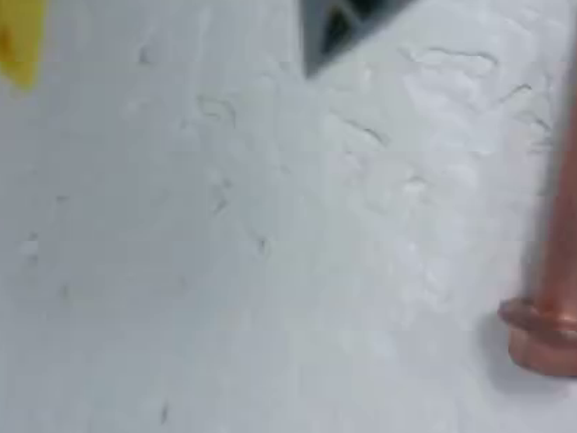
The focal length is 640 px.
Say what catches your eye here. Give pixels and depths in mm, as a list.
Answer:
- white sheet (188,324): 188 mm

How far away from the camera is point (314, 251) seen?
0.620 feet

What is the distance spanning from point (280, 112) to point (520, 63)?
0.239 feet

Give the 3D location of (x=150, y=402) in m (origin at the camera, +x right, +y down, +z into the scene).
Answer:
(-0.040, 0.054, 0.187)

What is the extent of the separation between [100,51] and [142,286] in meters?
0.072

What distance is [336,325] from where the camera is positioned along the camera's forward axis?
0.189 meters

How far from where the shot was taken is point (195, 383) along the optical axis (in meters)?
0.188

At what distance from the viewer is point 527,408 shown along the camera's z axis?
0.624 ft

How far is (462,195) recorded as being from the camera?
0.624 feet

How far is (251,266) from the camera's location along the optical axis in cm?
18.9

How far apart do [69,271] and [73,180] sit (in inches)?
1.06

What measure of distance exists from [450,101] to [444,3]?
3.0 centimetres

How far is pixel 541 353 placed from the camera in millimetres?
181

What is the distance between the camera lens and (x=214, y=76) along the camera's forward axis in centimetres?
18.9

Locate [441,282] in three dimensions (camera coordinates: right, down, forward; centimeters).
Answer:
(4.5, 1.9, 19.0)
